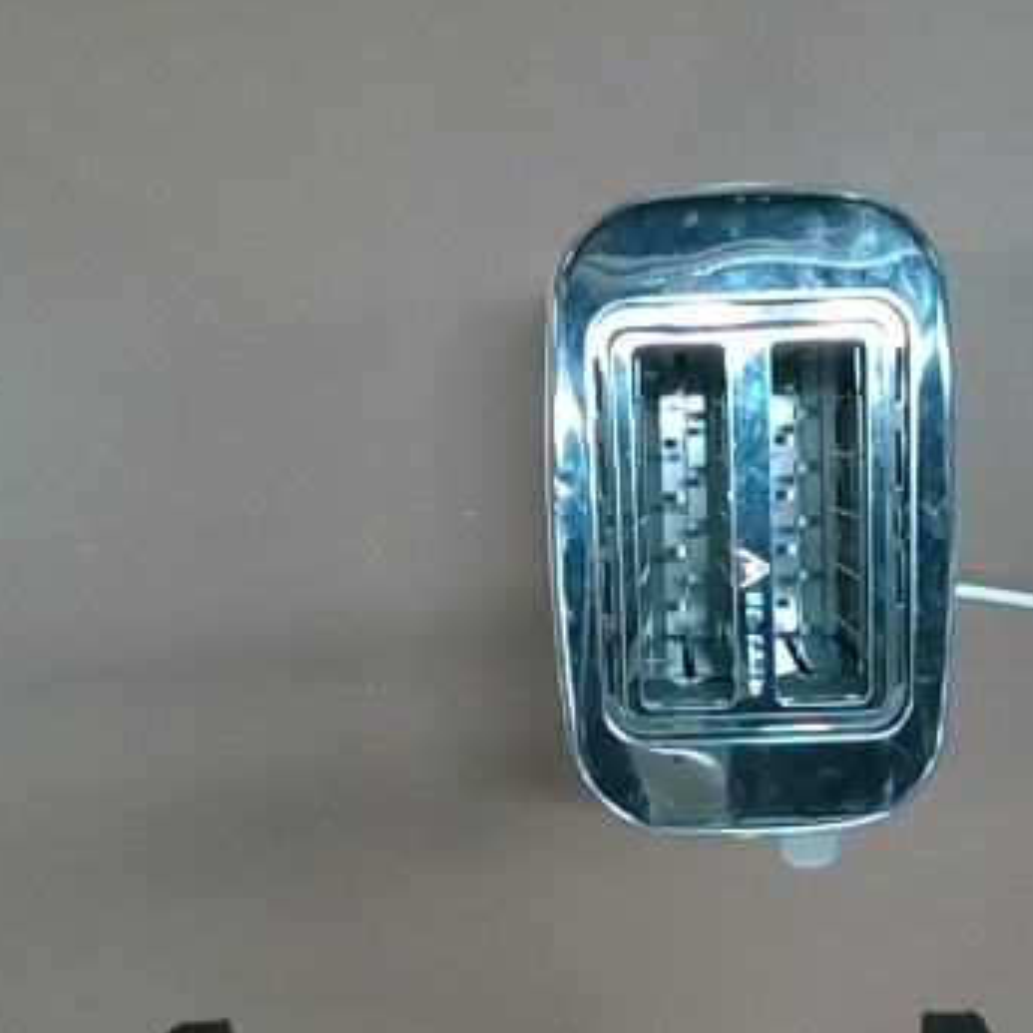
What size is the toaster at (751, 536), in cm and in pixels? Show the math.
Actual size ~ 24.8 cm
Edges: (746, 190), (757, 833)
Apparent size = sqrt((757 - 746)**2 + (833 - 190)**2) = 643 px
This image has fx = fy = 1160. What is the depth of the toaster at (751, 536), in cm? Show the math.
Depth = focal length * actual size / apparent size = 1160 * 24.8 / 643 = 44.7 cm
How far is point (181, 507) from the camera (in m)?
0.63
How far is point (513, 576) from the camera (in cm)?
63.0
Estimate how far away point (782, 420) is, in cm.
49.8
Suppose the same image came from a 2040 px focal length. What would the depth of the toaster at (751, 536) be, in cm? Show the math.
Depth = focal length * actual size / apparent size = 2040 * 24.8 / 643 = 78.7 cm
